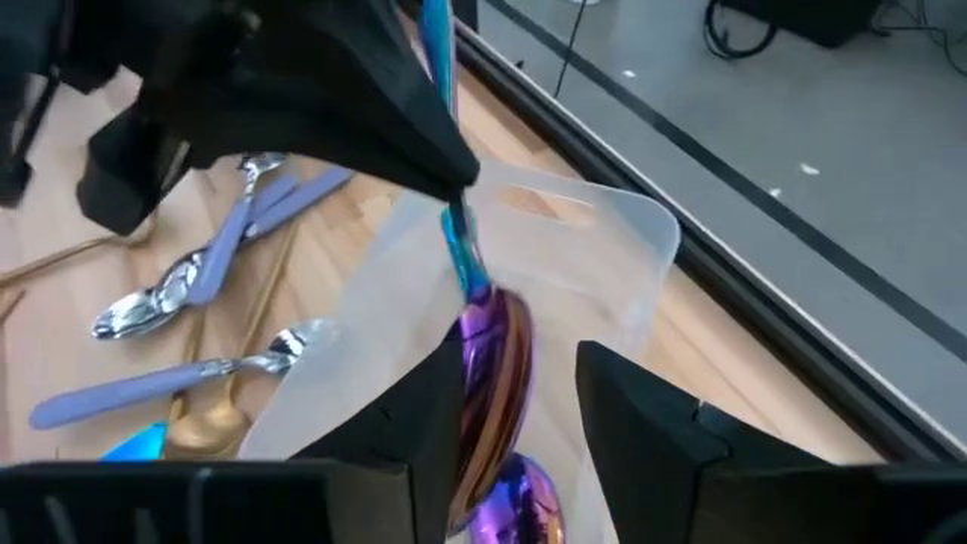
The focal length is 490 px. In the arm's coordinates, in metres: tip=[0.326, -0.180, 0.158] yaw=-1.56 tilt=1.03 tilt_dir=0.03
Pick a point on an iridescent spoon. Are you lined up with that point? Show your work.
Iridescent spoon: pixel (519, 519)
Where the gripper would land if it went straight down: (527, 386)
Gap right in the image ≈ 0.001 m
Gap up in the image ≈ -0.005 m
Image right, in the arm's axes = (cos(yaw), sin(yaw)) = (cos(-1.56), sin(-1.56)) = (0.011, -1.000)
Image up, in the arm's axes = (-sin(yaw), cos(yaw)) = (1.000, 0.011)
Move = gap right · image right + gap up · image up = 0.001 · (0.011, -1.000) + (-0.005) · (1.000, 0.011) = (-0.005, -0.001) m
Target = tip + move = (0.326, -0.180) + (-0.005, -0.001) = (0.321, -0.181) m
Distance to move = √((-0.005)² + (-0.001)²) = 0.005 m
Lined up (within 0.02 m)? 0.005 < 0.02, so yes
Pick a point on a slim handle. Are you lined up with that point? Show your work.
Slim handle: pixel (112, 395)
Where the gripper would land if it went straight down: (527, 386)
Gap right in the image ≈ -0.214 m
Gap up in the image ≈ 0.057 m
Image right, in the arm's axes = (cos(yaw), sin(yaw)) = (cos(-1.56), sin(-1.56)) = (0.011, -1.000)
Image up, in the arm's axes = (-sin(yaw), cos(yaw)) = (1.000, 0.011)
Move = gap right · image right + gap up · image up = -0.214 · (0.011, -1.000) + 0.057 · (1.000, 0.011) = (0.055, 0.215) m
Target = tip + move = (0.326, -0.180) + (0.055, 0.215) = (0.381, 0.035) m
Distance to move = √(0.055² + 0.215²) = 0.222 m
Lined up (within 0.02 m)? 0.222 ≥ 0.02, so no
